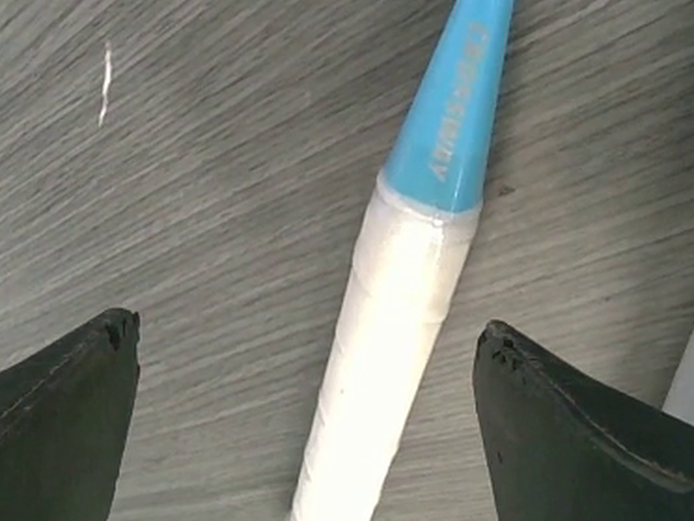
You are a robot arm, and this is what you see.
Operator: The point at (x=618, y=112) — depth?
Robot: approximately 6.2 in
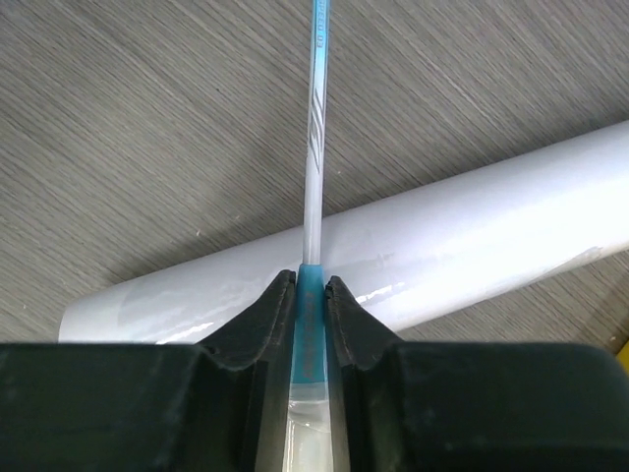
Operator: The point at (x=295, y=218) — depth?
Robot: approximately 8.6 in
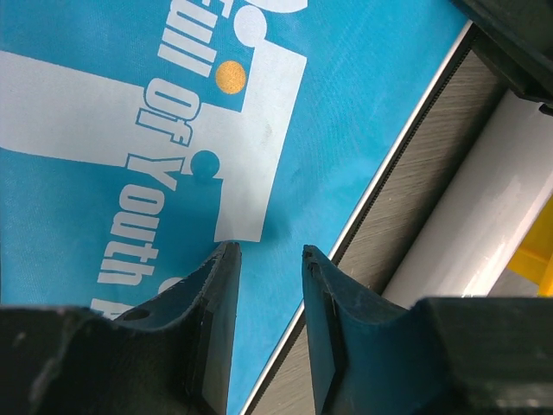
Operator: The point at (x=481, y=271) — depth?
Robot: approximately 9.4 in
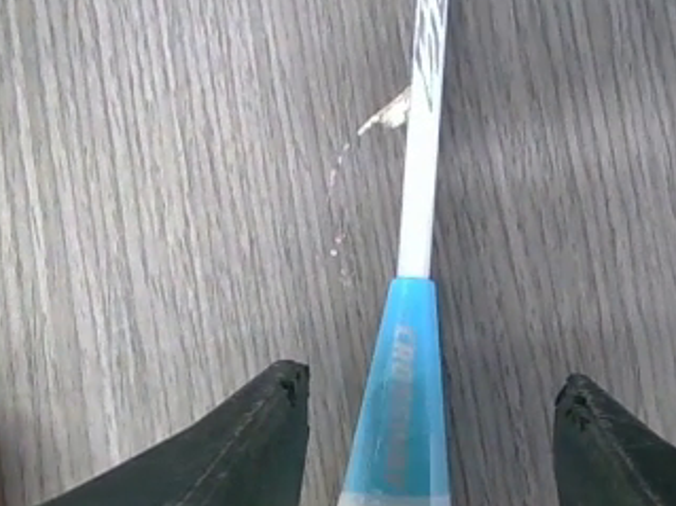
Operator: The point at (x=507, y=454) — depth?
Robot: approximately 7.0 in
